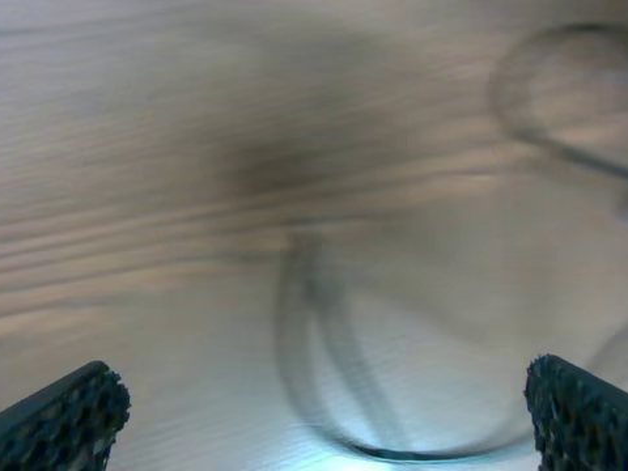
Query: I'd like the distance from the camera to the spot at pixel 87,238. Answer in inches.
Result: 11.1
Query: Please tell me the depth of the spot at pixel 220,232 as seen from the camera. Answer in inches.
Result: 11.1
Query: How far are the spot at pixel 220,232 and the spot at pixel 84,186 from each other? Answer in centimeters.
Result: 9.9
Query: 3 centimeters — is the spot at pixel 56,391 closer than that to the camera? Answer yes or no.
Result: No.
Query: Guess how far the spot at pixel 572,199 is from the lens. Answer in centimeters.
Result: 28.6
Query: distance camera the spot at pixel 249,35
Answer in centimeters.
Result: 31.5
